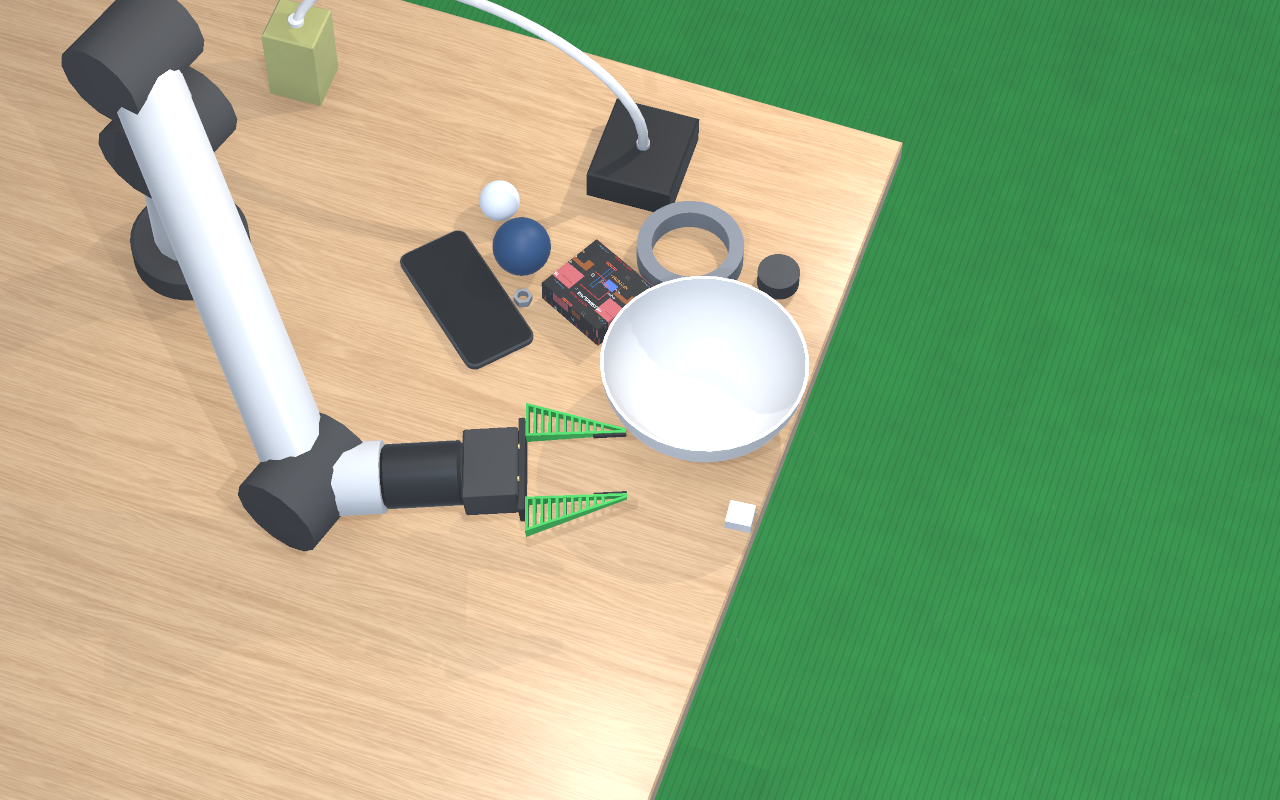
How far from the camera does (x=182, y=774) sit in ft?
8.603

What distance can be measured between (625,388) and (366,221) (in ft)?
1.088

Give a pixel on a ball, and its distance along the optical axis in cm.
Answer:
(521,246), 286.5 cm

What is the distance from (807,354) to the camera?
2.772m

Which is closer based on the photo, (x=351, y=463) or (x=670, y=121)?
(x=351, y=463)

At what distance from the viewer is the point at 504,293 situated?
9.475 ft

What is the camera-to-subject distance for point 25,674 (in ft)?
8.770

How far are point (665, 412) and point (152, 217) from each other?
1.708 ft

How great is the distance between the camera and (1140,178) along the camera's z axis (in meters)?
4.094

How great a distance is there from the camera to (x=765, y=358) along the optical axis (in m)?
2.833

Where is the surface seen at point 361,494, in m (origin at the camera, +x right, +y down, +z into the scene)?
(-0.251, 0.085, 2.687)

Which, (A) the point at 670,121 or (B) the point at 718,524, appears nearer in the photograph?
(B) the point at 718,524

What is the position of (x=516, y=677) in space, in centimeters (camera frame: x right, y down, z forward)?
(-11.1, 24.9, 267.6)

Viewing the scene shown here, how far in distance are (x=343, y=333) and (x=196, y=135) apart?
0.290m

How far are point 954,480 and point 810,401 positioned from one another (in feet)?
0.711

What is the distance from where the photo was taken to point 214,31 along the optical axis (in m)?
3.068

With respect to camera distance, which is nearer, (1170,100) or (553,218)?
(553,218)

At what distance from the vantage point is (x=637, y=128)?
9.524ft
